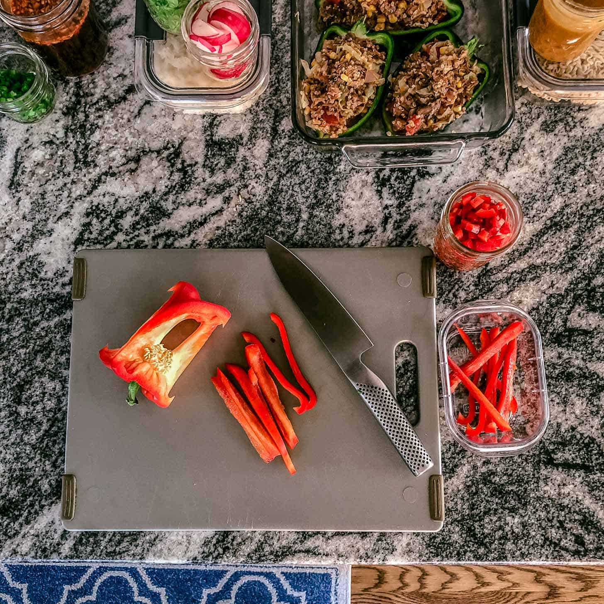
* **the chef's knife at pixel (348, 351) vs the red bell pepper piece at pixel (155, 354) bigger:** the chef's knife
* **the clear plastic container with red pepper strips at pixel (522, 377) overall length:** 156 mm
* **the halved green bell pepper at pixel (379, 42) width (real):** 74 mm
* **the chef's knife at pixel (348, 351) width across:** 38 mm
* **the chef's knife at pixel (348, 351) camera range:** 823 mm
* **the glass jar of diced red pepper at pixel (477, 225) breadth:** 73 mm
